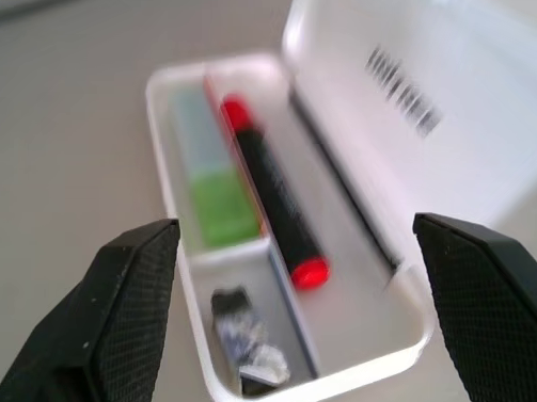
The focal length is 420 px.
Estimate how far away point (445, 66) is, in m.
0.15
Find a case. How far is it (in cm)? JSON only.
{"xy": [409, 98], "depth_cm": 17.1}
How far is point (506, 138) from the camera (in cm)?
12.9
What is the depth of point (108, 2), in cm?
34.4
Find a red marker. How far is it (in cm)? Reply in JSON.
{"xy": [302, 254], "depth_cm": 17.3}
